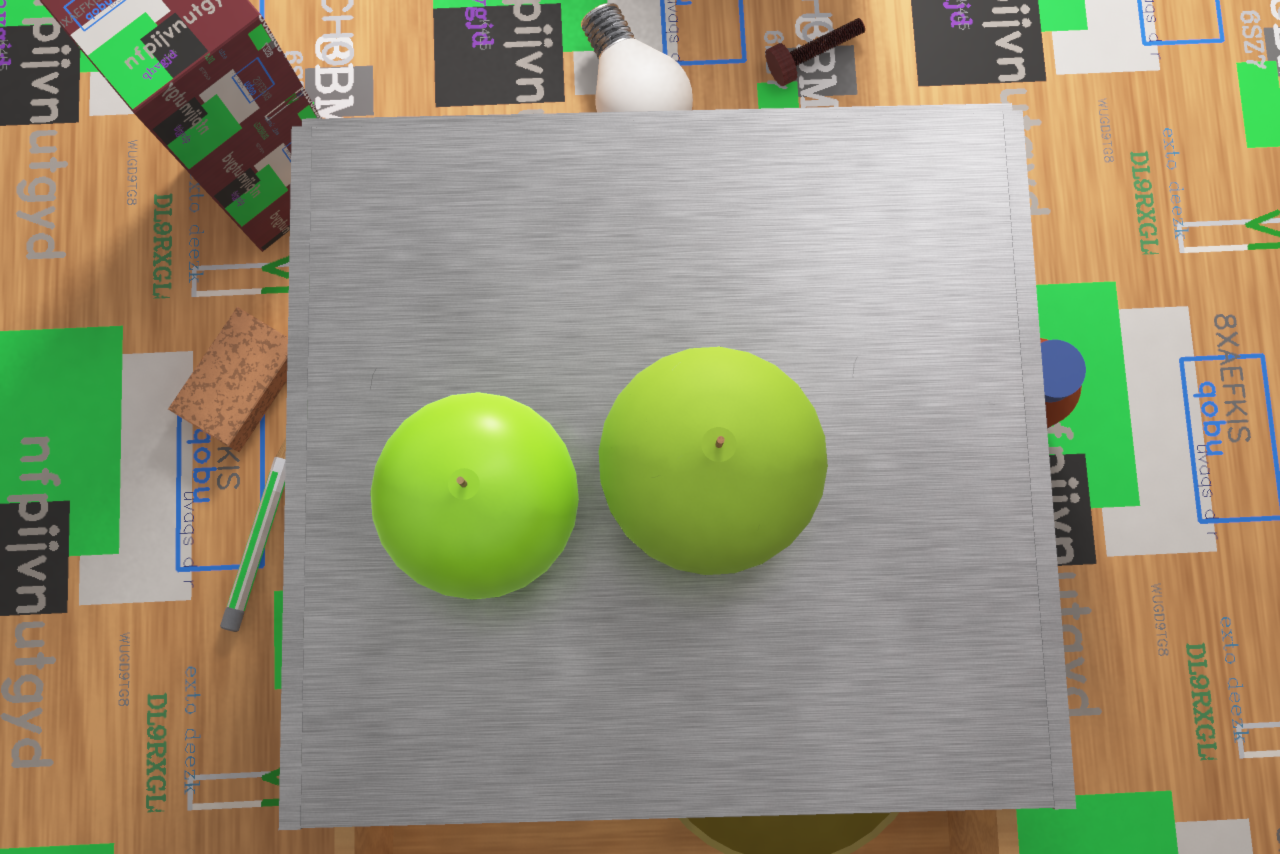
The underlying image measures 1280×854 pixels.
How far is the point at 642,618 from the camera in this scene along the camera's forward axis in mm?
519

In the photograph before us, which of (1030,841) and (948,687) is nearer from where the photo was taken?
(948,687)

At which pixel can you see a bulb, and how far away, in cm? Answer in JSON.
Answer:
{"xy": [632, 68], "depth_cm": 76.4}

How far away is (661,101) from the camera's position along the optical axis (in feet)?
2.50

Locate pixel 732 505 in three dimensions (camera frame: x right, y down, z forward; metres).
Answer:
(0.031, 0.027, 0.453)

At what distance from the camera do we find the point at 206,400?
763mm

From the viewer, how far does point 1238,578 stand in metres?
0.77

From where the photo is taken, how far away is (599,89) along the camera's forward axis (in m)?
0.78

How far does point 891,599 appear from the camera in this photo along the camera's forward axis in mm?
521

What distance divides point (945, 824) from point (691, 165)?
32.3cm

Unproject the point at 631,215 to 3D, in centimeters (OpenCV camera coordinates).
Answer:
(-0.3, -8.6, 54.6)

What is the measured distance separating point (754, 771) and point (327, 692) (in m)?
0.17

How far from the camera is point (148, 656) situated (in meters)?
0.76

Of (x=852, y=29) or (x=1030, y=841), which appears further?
(x=852, y=29)

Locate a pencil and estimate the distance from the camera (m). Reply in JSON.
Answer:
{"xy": [256, 543], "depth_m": 0.763}

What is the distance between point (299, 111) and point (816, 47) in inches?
12.26

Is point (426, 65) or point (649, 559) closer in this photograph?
point (649, 559)

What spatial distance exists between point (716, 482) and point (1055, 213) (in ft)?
1.47

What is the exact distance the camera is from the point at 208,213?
2.645 ft
